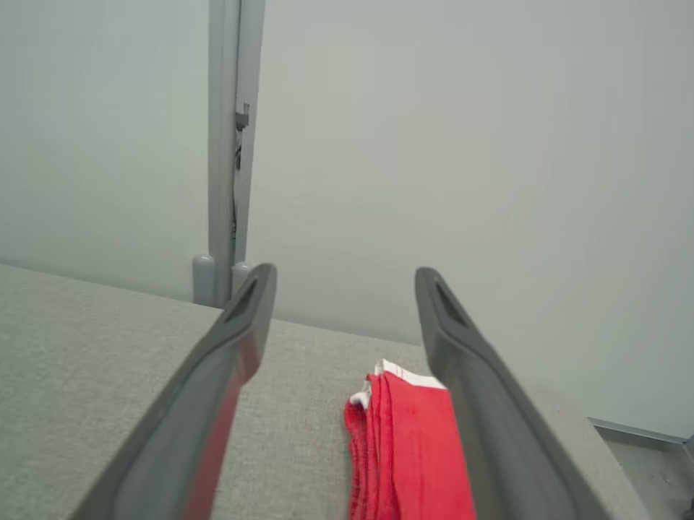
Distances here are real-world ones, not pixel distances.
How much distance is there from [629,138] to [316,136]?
40.0 cm

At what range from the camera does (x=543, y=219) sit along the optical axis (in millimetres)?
499

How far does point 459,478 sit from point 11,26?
2.295 feet

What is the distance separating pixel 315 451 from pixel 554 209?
1.477ft

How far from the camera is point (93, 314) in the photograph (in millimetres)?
297

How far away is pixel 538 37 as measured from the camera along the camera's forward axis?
15.35 inches

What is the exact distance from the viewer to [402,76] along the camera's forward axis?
426 millimetres

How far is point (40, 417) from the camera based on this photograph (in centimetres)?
20.9

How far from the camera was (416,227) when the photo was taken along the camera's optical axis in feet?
1.725

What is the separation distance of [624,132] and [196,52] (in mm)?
548

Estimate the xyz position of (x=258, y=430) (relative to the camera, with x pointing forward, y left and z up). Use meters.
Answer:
(0.235, 0.059, -0.114)

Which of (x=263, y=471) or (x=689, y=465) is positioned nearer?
(x=263, y=471)

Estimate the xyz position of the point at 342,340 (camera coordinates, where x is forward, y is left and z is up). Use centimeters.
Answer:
(34.1, 0.5, -7.7)

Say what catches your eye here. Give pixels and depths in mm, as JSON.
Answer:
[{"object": "red garment", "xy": [409, 448], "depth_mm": 197}]

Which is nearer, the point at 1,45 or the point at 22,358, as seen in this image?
the point at 22,358

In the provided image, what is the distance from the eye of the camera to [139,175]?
1.722 ft

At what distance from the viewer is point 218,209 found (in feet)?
1.799

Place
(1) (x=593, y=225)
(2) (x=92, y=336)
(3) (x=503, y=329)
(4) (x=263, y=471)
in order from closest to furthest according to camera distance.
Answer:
(4) (x=263, y=471) → (2) (x=92, y=336) → (1) (x=593, y=225) → (3) (x=503, y=329)
